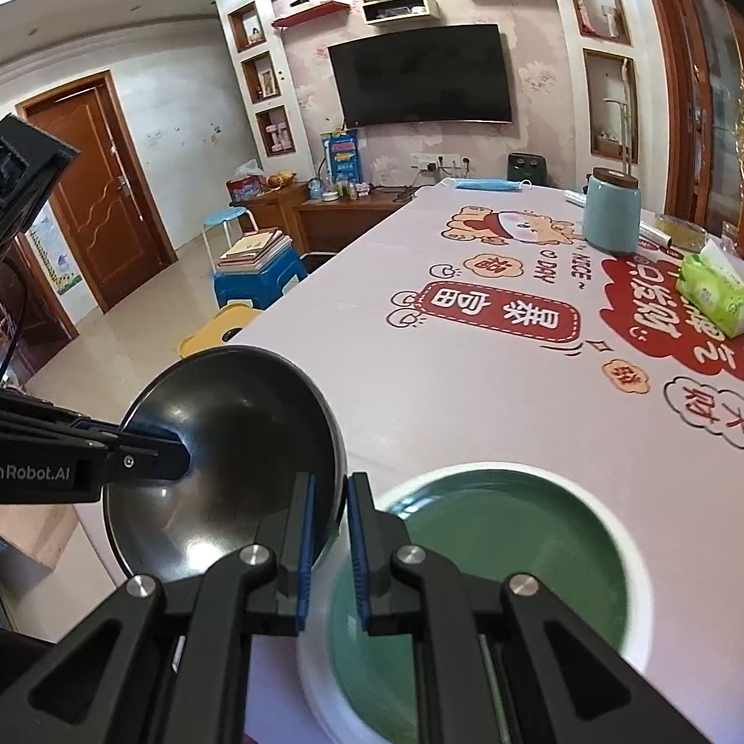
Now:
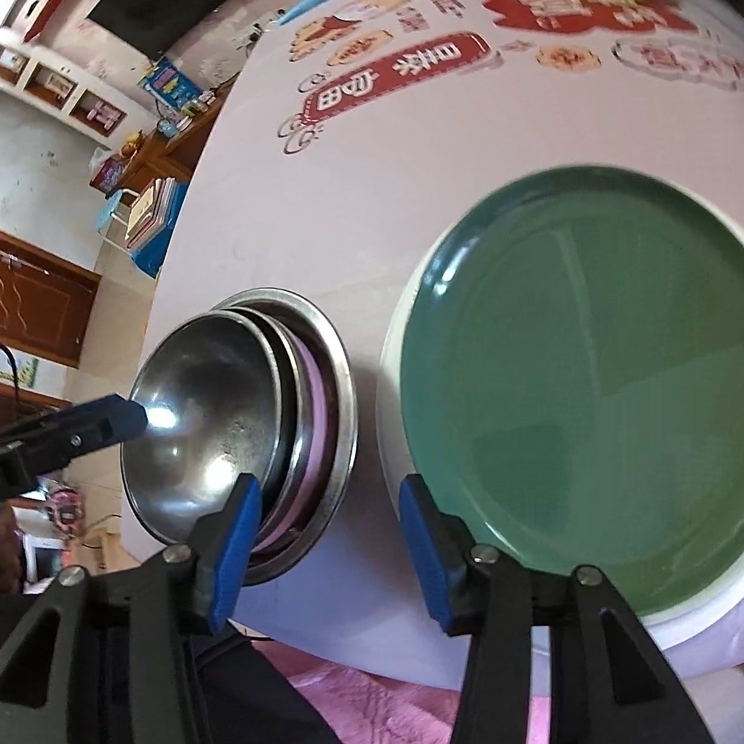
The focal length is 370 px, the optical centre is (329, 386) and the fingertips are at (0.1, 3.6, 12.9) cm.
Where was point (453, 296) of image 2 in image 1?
[408, 523]
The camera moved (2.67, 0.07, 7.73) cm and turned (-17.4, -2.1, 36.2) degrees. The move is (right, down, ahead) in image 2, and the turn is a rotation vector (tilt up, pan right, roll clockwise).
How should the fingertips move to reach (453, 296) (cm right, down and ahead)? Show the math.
Same point in image 1: (408, 523)
Lens distortion: too large to triangulate
Estimated depth ~ 13.7 cm
Right of the camera ~ 4.9 cm
Down from the camera ~ -3.5 cm
From the fingertips = (right, down, depth) - fingertips = (4.9, -3.5, 13.7) - (0.1, 3.6, 12.9) = (4.8, -7.1, 0.8) cm
Between the fingers? no
